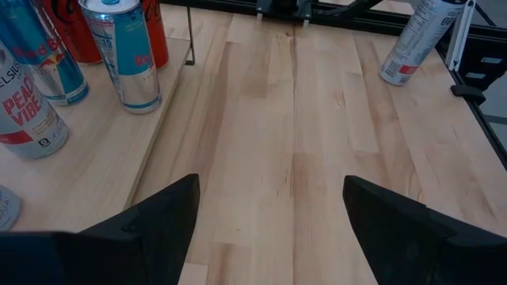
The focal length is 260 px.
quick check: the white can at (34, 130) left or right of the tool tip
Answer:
left
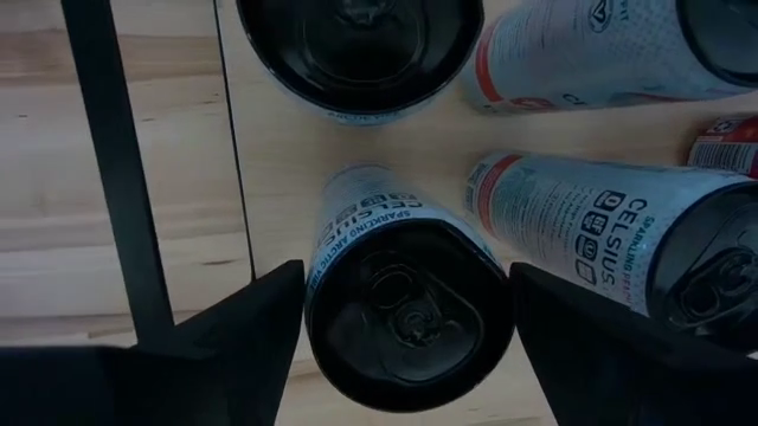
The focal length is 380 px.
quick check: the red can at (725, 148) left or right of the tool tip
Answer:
right
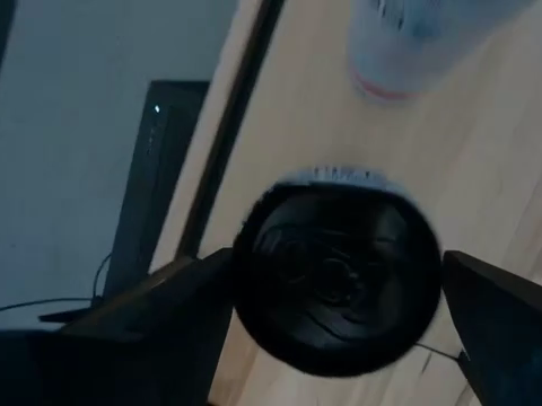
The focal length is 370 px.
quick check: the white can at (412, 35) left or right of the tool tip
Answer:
right
